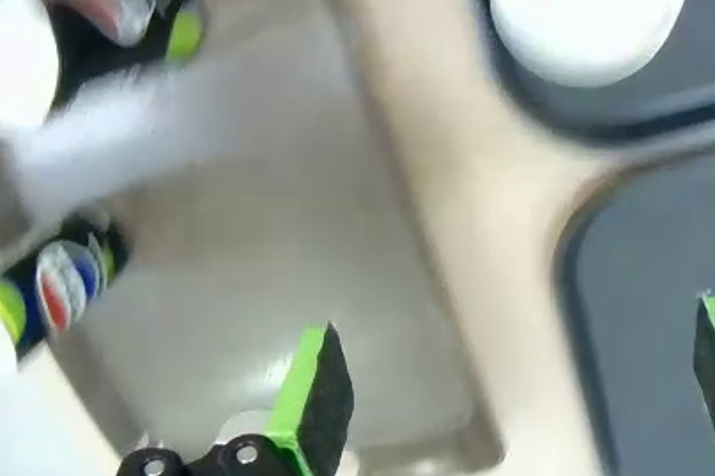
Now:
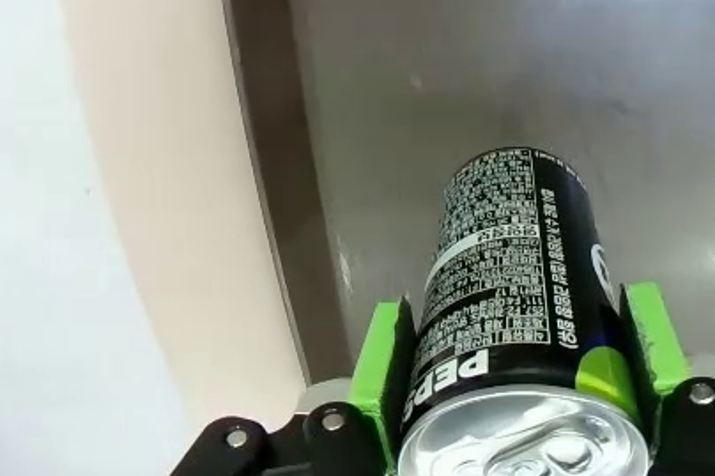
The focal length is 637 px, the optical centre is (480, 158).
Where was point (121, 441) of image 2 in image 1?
out of view
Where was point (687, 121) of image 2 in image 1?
[243, 230]
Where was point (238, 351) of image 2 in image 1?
[73, 408]
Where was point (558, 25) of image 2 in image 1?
[134, 179]
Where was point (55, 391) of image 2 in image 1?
[1, 442]
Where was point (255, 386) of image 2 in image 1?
[93, 434]
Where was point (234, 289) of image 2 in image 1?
[55, 365]
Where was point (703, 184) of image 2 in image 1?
[282, 277]
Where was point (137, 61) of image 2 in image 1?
out of view
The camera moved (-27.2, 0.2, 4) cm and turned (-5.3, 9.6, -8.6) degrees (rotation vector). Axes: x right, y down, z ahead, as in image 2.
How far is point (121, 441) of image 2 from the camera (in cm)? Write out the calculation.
Same point in image 1: out of view, so can't triangulate
Depth: about 34.9 cm
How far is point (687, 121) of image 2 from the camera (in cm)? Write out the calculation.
Same point in image 1: (243, 230)
Lens distortion: too large to triangulate
Depth: about 26.4 cm
